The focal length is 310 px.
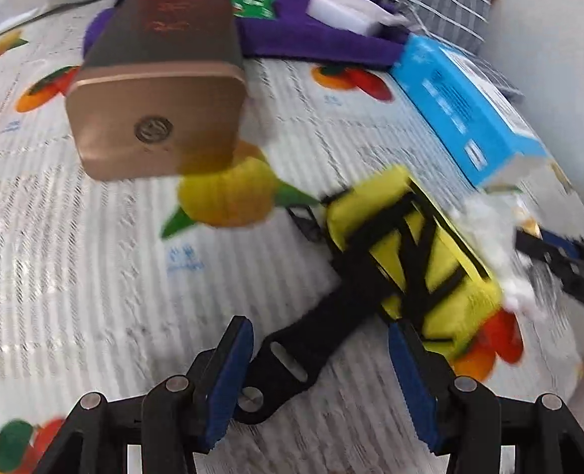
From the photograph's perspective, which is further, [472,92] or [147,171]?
[472,92]

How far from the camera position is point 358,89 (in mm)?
250

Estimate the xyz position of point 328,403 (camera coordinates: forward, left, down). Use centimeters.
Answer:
(11.8, -1.4, 7.2)

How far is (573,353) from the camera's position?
17.5 cm

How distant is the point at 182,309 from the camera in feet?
0.40

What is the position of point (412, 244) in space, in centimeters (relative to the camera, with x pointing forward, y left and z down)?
(15.1, -6.2, 0.4)

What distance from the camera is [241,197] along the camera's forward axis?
15.9cm

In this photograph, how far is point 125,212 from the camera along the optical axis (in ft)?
0.45

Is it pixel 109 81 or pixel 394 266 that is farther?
pixel 394 266

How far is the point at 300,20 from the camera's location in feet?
0.96

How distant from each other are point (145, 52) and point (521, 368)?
0.919 feet

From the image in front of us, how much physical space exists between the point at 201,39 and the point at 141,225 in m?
0.09

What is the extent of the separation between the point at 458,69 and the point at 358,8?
15.4 centimetres

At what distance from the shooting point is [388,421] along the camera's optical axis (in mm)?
119

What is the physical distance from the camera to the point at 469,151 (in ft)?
0.72

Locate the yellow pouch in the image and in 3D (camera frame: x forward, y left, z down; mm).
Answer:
(417, 249), at (151, -65, 6)

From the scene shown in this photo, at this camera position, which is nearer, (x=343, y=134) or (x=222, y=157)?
(x=222, y=157)

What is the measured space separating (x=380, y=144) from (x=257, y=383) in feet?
0.60
